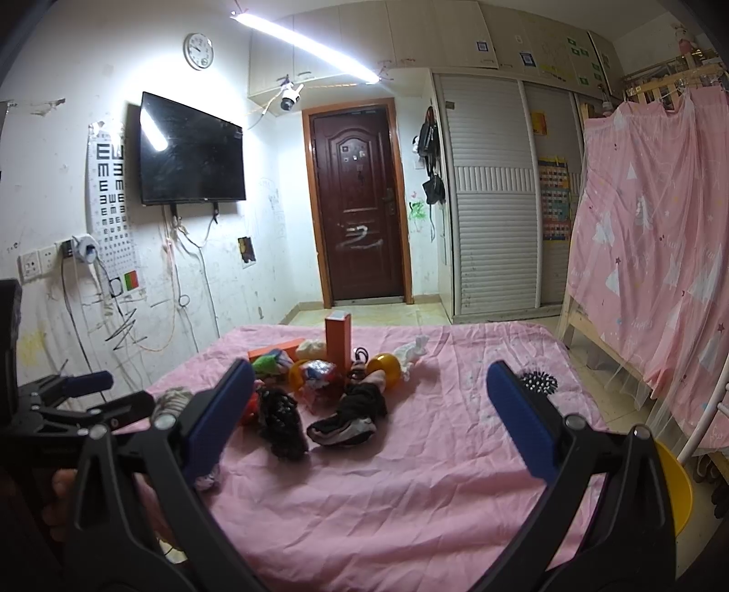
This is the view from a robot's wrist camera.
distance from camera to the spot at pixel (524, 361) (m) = 0.32
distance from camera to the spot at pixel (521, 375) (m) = 0.30
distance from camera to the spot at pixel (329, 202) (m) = 2.71
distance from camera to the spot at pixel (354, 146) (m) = 2.57
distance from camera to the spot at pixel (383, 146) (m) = 2.56
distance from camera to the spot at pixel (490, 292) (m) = 2.11
